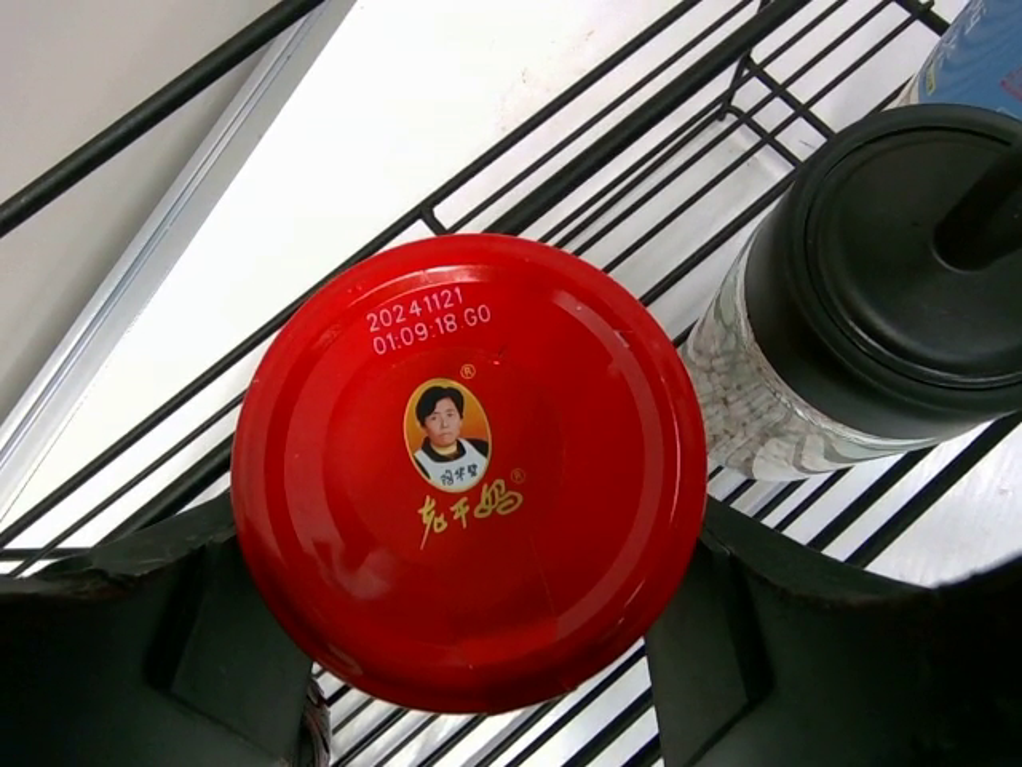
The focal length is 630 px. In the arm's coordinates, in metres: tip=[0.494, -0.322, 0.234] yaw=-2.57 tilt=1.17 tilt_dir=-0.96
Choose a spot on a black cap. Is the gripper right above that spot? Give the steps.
Black cap: at (885, 267)
Where the gripper would land: (485, 459)
Error right in the image ≈ 0.076 m
Error up in the image ≈ 0.026 m
Image right, in the arm's axes = (cos(yaw), sin(yaw)) = (cos(-2.57), sin(-2.57)) = (-0.841, -0.541)
Image up, in the arm's axes = (-sin(yaw), cos(yaw)) = (0.541, -0.841)
Move = error right * image right + error up * image up = 0.076 * (-0.841, -0.541) + 0.026 * (0.541, -0.841) = (-0.050, -0.063) m
Target = tip + move = (0.494, -0.322) + (-0.050, -0.063) = (0.444, -0.385) m
Length of the move = sqrt((-0.050)^2 + (-0.063)^2) = 0.080 m
Lined up (within 0.02 m)? 0.080 >= 0.02, so no
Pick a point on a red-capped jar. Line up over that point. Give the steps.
Red-capped jar: at (470, 467)
Where the gripper would land: (485, 459)
Error right in the image ≈ 0.006 m, ignoring height (the point only appears left of the landing spot because of the viewpoint)
Error up in the image ≈ -0.011 m
Image right, in the arm's axes = (cos(yaw), sin(yaw)) = (cos(-2.57), sin(-2.57)) = (-0.841, -0.541)
Image up, in the arm's axes = (-sin(yaw), cos(yaw)) = (0.541, -0.841)
Move = error right * image right + error up * image up = 0.006 * (-0.841, -0.541) + (-0.011) * (0.541, -0.841) = (-0.011, 0.006) m
Target = tip + move = (0.494, -0.322) + (-0.011, 0.006) = (0.483, -0.316) m
Length of the move = sqrt((-0.011)^2 + 0.006^2) = 0.013 m
Lined up before the move (within 0.02 m)? 0.013 < 0.02, so yes
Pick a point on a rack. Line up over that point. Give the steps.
Rack: at (647, 171)
Where the gripper would land: (485, 459)
Error right in the image ≈ 0.072 m
Error up in the image ≈ 0.217 m
Image right, in the arm's axes = (cos(yaw), sin(yaw)) = (cos(-2.57), sin(-2.57)) = (-0.841, -0.541)
Image up, in the arm's axes = (-sin(yaw), cos(yaw)) = (0.541, -0.841)
Move = error right * image right + error up * image up = 0.072 * (-0.841, -0.541) + 0.217 * (0.541, -0.841) = (0.057, -0.221) m
Target = tip + move = (0.494, -0.322) + (0.057, -0.221) = (0.551, -0.543) m
Length of the move = sqrt(0.057^2 + (-0.221)^2) = 0.228 m
Lined up before the move (within 0.02 m)? 0.228 >= 0.02, so no
